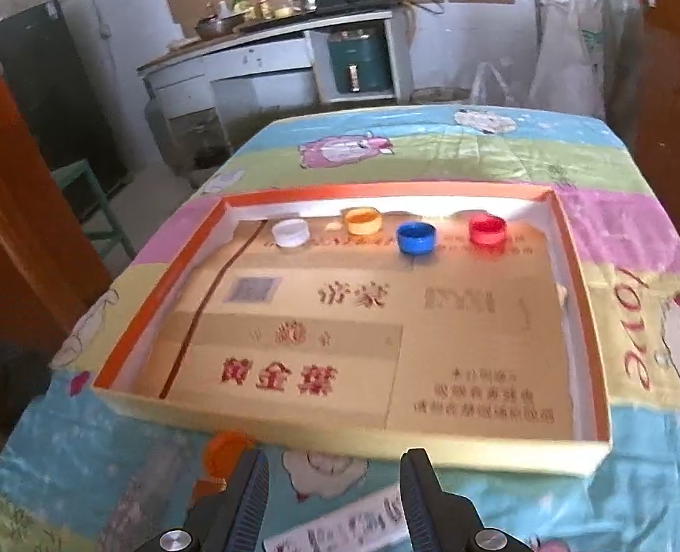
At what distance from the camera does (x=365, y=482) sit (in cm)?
18.9

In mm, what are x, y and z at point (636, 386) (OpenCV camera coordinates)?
(175, 57, 197)

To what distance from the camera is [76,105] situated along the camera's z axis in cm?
217.0

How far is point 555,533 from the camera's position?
0.15 metres

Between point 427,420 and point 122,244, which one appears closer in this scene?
point 427,420

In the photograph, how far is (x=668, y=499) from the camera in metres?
0.14

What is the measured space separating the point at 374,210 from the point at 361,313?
0.401ft

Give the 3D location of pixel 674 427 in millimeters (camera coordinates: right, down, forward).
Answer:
(191, 75, 171)

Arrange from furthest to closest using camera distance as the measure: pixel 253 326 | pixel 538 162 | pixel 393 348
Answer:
pixel 538 162 → pixel 253 326 → pixel 393 348

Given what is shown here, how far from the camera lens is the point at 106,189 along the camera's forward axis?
8.229ft

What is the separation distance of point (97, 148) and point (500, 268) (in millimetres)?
2855

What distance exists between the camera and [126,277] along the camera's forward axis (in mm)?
381

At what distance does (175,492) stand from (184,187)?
7.490 feet

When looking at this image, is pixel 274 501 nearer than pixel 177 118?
Yes

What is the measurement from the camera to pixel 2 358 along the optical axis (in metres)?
0.11

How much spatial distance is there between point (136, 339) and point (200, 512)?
0.753 feet

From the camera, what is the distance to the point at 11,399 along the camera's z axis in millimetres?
107

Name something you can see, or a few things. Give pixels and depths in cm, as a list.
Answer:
- white printed box (338,539): 16.1 cm
- patterned cloth (652,498): 14.6 cm
- kitchen counter (263,41): 155.2 cm
- blue cap (417,239): 30.5 cm
- red cap (486,229): 32.6 cm
- orange cap (362,220): 35.8 cm
